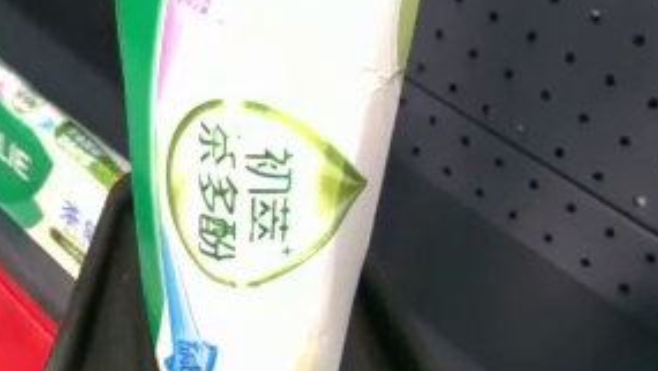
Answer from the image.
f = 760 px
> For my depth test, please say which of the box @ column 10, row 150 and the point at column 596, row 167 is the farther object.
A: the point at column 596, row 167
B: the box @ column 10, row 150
A
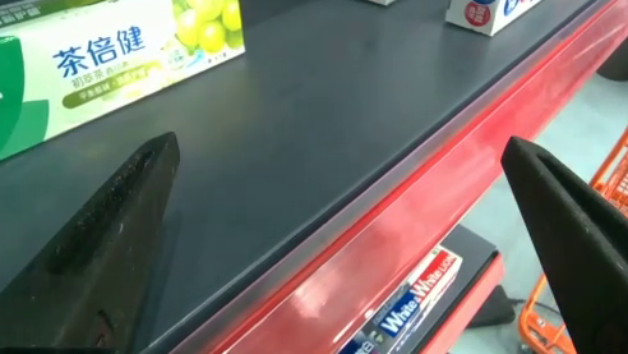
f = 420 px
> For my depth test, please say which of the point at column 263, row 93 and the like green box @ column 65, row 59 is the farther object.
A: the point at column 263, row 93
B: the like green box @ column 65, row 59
A
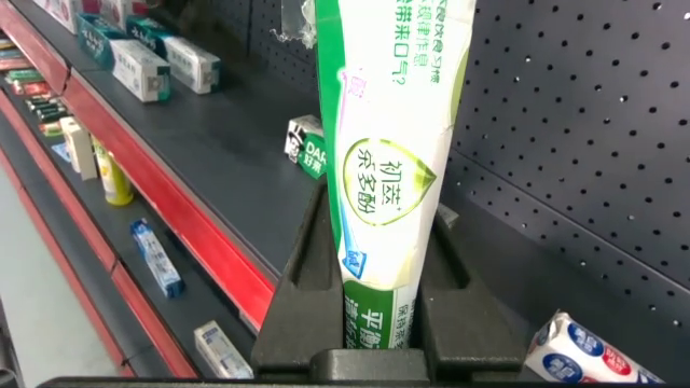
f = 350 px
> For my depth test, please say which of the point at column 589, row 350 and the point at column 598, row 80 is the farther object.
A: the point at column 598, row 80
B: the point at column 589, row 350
A
